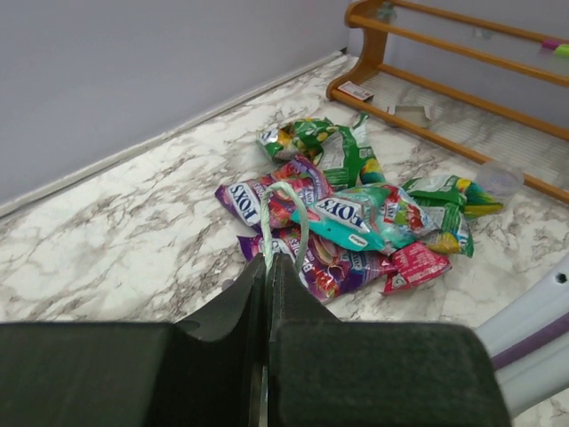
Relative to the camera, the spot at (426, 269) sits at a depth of 40.6 cm.
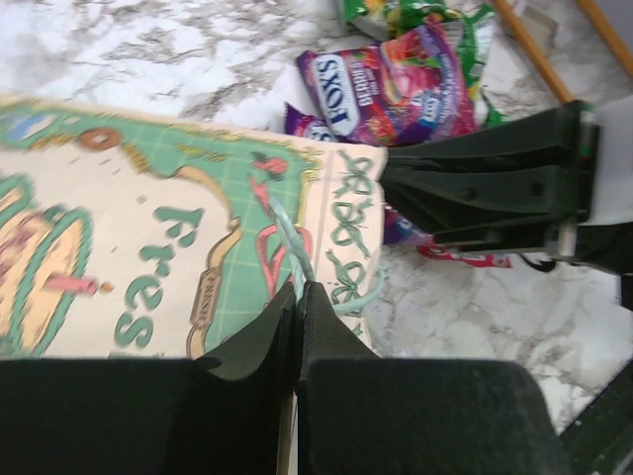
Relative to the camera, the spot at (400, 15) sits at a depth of 39.5 cm.
